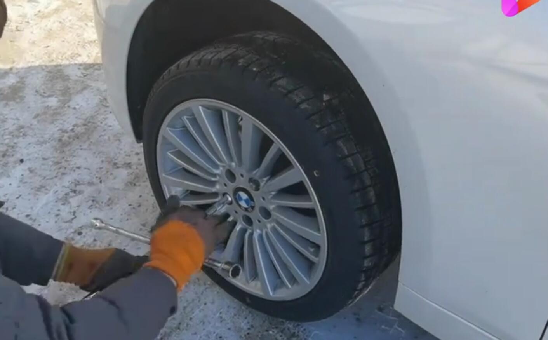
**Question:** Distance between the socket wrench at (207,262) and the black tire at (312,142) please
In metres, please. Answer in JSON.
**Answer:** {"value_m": 0.46}

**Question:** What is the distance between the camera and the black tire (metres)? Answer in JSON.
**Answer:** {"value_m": 1.87}

